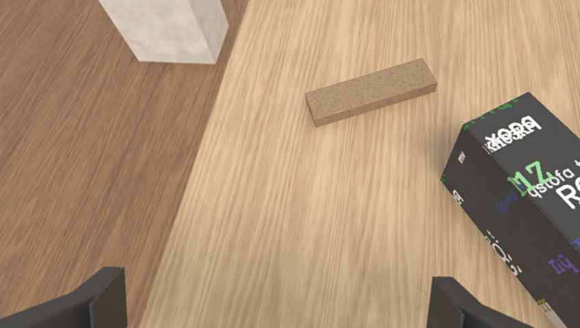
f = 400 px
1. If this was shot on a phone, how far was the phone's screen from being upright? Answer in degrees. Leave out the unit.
60
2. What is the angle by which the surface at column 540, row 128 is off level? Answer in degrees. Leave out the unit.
0
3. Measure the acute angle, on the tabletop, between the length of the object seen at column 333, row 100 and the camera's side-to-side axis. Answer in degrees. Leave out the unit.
15
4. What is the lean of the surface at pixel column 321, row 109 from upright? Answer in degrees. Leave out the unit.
90
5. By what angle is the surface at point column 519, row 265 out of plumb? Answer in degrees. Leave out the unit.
0
